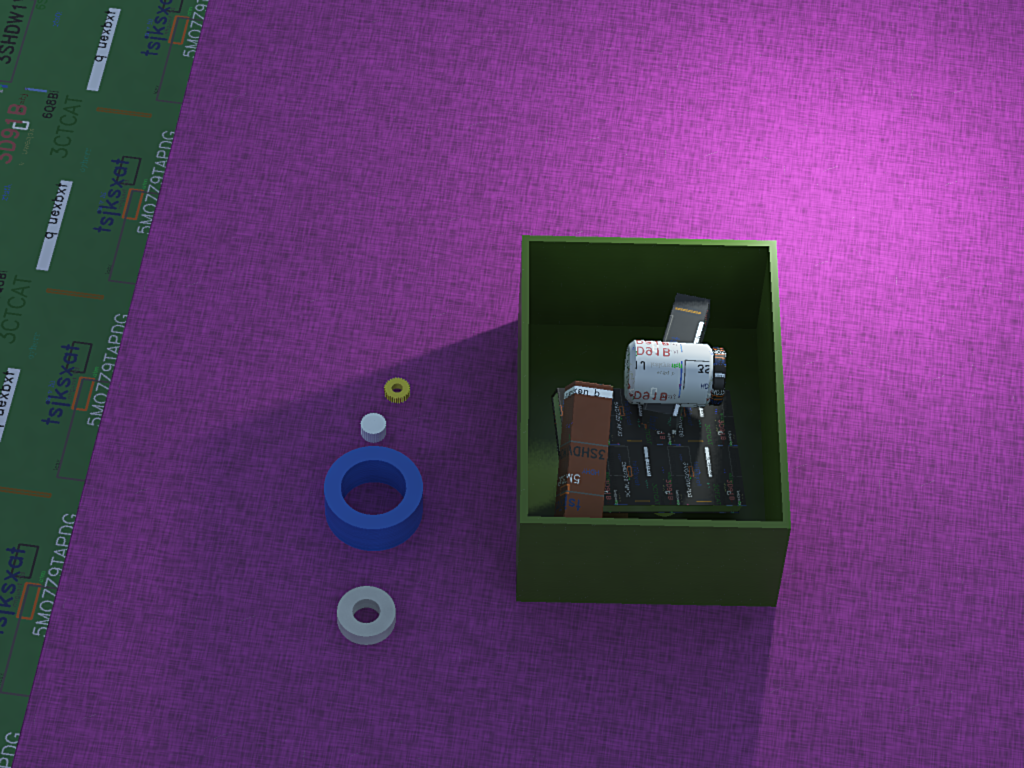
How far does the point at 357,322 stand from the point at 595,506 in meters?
0.458

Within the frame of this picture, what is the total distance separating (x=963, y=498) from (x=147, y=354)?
99.2 centimetres

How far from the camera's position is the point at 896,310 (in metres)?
3.833

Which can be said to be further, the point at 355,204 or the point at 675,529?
the point at 355,204

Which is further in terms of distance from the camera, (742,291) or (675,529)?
(742,291)

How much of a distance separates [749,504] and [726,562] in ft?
0.557

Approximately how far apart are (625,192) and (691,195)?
0.083m

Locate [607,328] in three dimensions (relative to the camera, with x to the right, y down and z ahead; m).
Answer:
(0.116, -0.068, 3.802)

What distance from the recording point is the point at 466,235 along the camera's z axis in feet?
12.735

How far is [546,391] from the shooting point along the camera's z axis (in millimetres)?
3747

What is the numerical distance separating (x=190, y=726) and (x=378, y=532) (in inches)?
12.31

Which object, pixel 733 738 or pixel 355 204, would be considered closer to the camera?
pixel 733 738

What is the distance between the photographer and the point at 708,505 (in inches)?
141.69

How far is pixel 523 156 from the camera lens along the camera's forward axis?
395.6 centimetres

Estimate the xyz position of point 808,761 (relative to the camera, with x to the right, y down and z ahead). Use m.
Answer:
(0.331, 0.421, 3.474)

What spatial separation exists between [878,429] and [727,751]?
1.573ft

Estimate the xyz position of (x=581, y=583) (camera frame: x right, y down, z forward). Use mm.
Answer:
(79, 227, 3548)

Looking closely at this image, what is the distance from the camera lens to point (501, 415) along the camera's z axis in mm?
3729

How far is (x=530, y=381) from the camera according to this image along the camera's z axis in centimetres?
375.4

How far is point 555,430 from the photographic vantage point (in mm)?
3610

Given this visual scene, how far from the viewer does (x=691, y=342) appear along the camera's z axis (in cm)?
364.3
